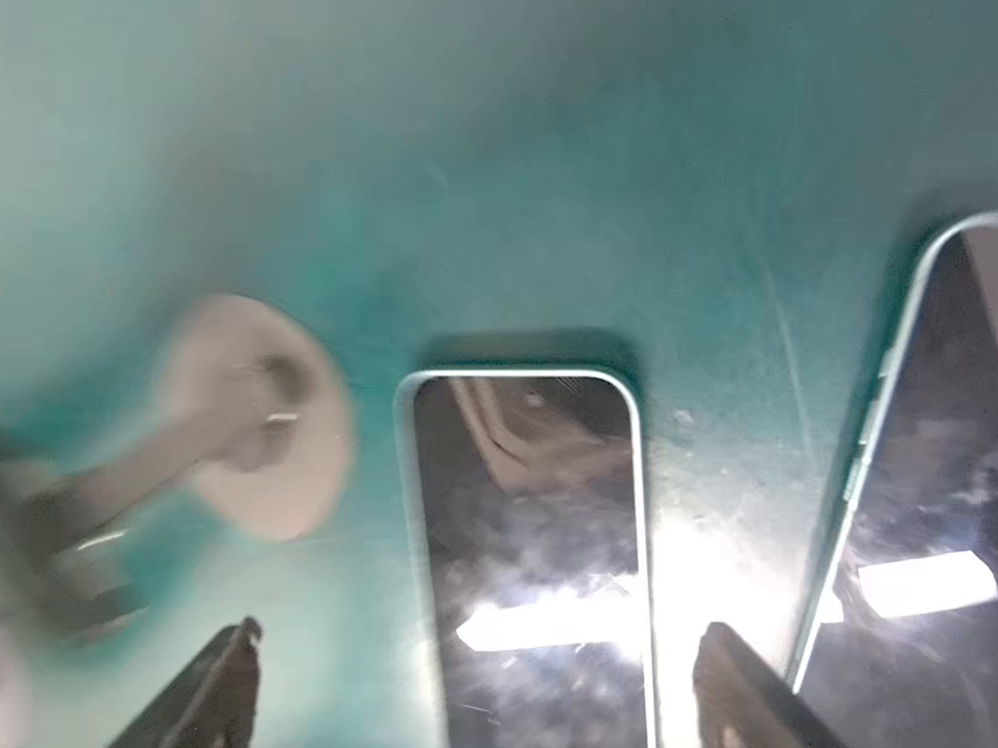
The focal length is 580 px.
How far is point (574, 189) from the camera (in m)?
0.16
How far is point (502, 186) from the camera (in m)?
0.17
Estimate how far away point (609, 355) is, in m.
0.17
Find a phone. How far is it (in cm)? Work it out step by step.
Location: (523, 440)
Endpoints: (433, 618), (648, 605)
Span in pixels = √((648 - 433)² + (618 - 605)²) = 215 px
Actual span ≈ 7.3 cm
Depth = focal length · actual span / span in pixels = 580 · 7.3 / 215 = 19.7 cm
